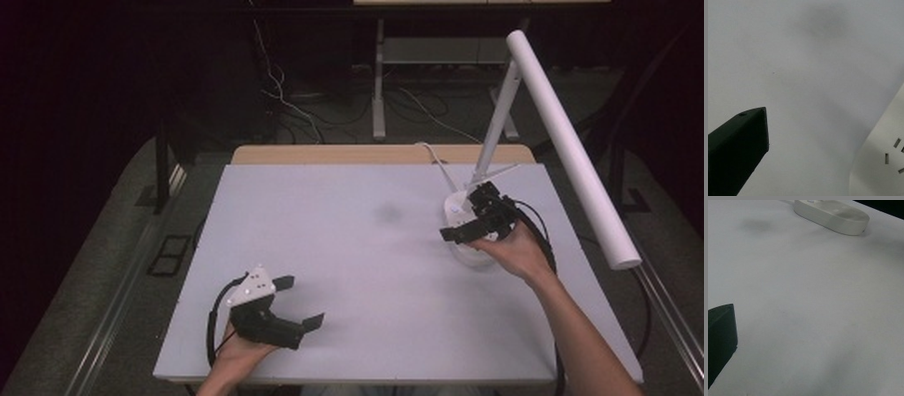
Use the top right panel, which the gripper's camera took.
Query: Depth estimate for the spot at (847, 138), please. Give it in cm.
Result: 17
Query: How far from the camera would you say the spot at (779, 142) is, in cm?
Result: 19
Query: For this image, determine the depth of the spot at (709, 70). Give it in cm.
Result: 24
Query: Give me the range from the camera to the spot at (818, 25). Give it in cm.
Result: 23
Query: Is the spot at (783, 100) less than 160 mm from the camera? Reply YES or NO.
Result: NO
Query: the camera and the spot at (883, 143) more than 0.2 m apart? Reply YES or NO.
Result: NO
